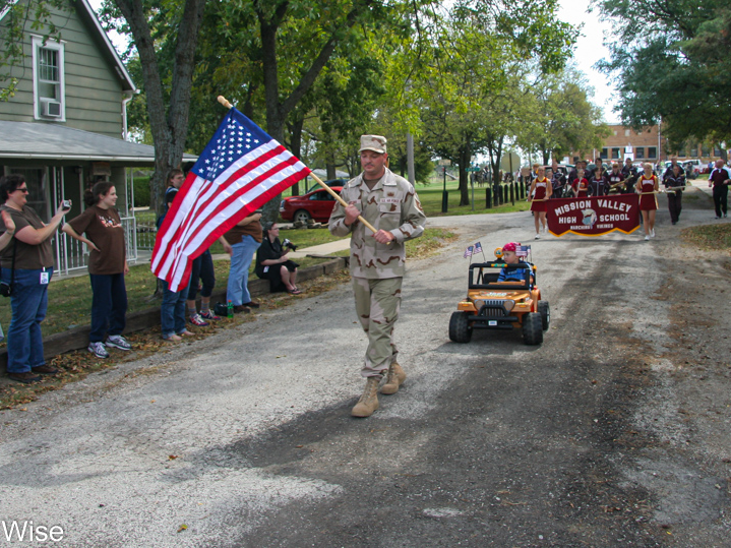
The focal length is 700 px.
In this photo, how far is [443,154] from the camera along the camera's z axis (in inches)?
1639

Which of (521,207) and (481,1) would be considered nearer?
(481,1)

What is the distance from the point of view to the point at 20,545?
12.4 ft

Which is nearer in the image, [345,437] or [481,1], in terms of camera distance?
[345,437]

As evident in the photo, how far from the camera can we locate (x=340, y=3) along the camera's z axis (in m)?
13.6

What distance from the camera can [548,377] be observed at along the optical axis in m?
6.47

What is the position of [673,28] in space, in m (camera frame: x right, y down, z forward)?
(13.28, -10.56, 29.67)

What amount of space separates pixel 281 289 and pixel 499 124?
88.5ft

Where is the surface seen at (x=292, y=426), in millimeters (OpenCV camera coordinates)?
(-566, 1183, 5435)

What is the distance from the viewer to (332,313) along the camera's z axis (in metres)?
10.0

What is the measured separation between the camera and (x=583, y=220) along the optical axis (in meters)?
16.4

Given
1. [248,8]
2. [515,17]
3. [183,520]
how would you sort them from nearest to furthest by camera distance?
[183,520]
[248,8]
[515,17]

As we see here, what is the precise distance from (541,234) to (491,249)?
137 inches

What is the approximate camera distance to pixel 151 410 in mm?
5982

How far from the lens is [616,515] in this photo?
3850 mm

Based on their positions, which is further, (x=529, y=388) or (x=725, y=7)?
(x=725, y=7)

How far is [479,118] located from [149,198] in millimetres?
27085

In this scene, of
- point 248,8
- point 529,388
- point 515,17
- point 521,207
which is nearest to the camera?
point 529,388

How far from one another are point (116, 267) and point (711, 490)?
6.39 meters

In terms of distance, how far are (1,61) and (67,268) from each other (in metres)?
4.56

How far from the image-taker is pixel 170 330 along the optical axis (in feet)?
28.9

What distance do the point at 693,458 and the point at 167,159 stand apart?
28.7 ft

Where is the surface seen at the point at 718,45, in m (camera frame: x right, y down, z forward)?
(10.28, -6.67, 20.01)
